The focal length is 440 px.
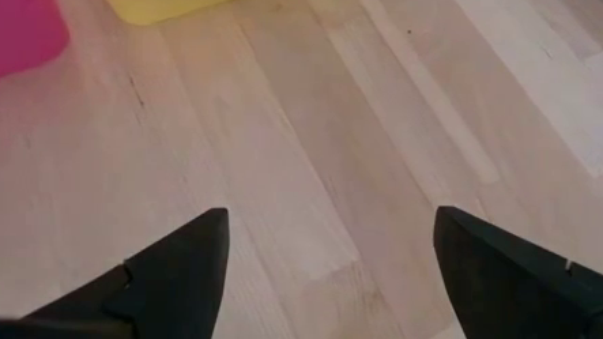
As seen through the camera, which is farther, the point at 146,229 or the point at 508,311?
the point at 146,229

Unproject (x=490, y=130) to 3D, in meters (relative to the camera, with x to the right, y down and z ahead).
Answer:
(0.111, -0.023, 0.260)

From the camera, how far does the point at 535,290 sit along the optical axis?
7.0 centimetres

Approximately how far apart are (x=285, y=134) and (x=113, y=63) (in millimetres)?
114

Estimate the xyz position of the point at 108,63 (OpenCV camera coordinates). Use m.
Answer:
(-0.118, -0.065, 0.264)

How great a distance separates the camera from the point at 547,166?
252 millimetres

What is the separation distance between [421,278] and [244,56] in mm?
164

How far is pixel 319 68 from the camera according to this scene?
270 mm

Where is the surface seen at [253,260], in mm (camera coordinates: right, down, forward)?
(-24, 46, 225)

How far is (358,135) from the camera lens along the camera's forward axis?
0.25 meters

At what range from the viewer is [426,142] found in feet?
0.84

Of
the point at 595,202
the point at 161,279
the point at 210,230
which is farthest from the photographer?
the point at 595,202

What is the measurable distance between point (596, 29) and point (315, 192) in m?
0.22

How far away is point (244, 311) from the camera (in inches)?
8.51

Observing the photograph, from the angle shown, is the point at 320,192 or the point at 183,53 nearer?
the point at 320,192

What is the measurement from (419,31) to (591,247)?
0.521 ft

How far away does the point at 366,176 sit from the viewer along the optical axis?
24.5 cm

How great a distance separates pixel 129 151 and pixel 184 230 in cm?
17.0

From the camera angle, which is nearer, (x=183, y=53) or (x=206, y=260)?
(x=206, y=260)

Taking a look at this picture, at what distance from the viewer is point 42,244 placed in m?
0.22

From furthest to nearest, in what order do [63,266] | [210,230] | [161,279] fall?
[63,266] > [210,230] > [161,279]

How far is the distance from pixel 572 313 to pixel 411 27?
9.92 inches

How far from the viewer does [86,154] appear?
242mm
